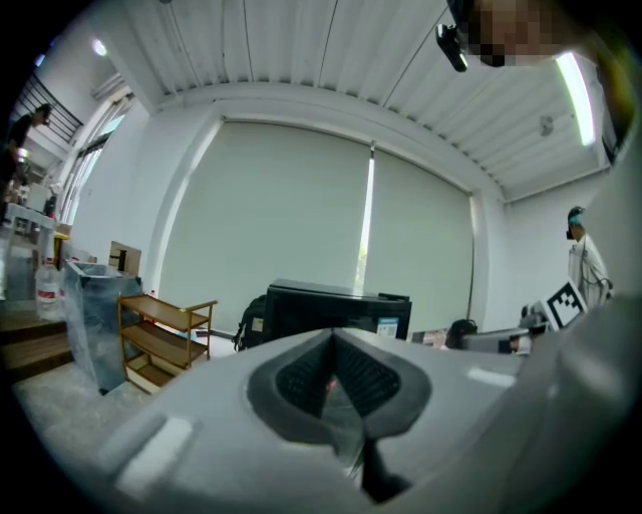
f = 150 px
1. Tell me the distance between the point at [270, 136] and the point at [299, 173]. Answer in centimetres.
56.6cm
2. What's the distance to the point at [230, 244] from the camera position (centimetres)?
109.0cm
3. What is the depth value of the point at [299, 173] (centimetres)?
127.7cm
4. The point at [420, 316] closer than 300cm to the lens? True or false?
True
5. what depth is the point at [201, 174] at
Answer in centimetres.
107.3cm
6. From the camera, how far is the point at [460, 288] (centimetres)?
157.1cm
